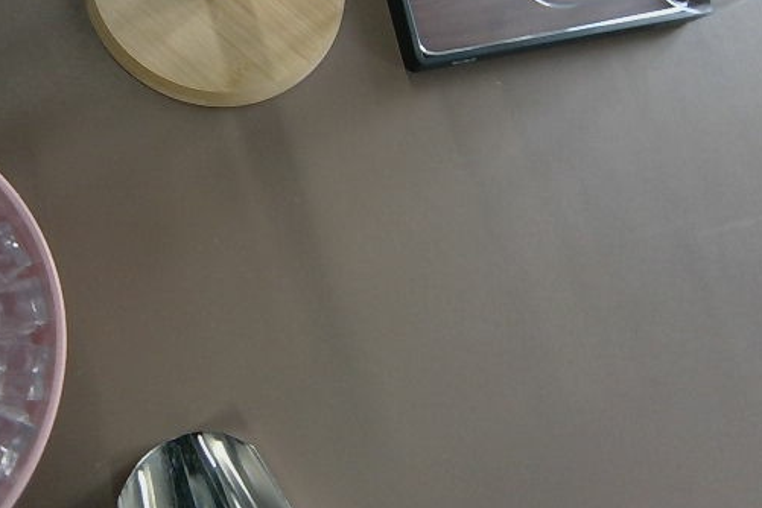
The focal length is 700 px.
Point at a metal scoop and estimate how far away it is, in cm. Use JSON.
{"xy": [201, 488], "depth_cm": 35.6}
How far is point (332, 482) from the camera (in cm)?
38.2
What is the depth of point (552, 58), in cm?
47.6
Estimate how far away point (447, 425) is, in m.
0.404
